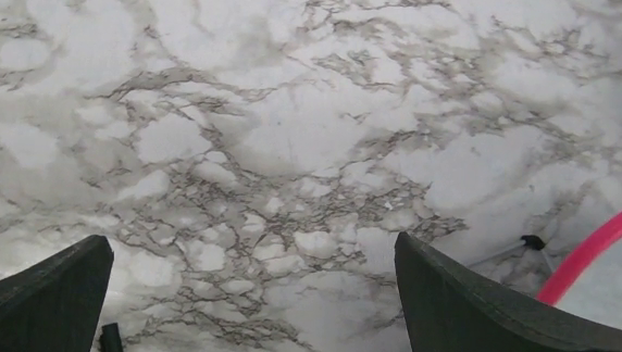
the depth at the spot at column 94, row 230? 32.5 centimetres.
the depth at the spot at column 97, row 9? 36.9 centimetres.
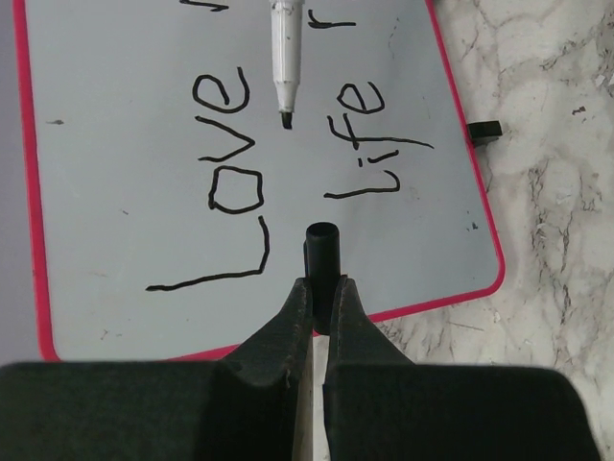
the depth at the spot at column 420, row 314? 36.6 centimetres.
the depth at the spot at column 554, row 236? 30.9 centimetres.
